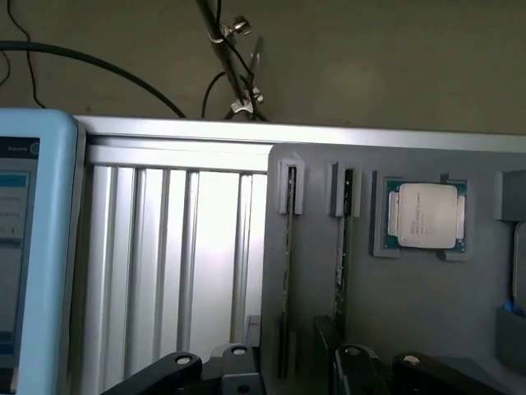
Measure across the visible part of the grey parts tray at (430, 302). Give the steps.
Actual span ≈ 16.9 cm
Edge pixels: (264, 269), (511, 269)
Span in the image = 511 - 264 = 247 px
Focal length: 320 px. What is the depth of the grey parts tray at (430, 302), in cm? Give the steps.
Depth = focal length · actual span / span in the image = 320 · 16.9 / 247 = 21.9 cm
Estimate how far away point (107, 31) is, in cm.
110.7
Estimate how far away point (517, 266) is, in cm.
20.8
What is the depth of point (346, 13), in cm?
107.8
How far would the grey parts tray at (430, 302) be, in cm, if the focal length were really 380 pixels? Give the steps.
Depth = focal length · actual span / span in the image = 380 · 16.9 / 247 = 26.0 cm
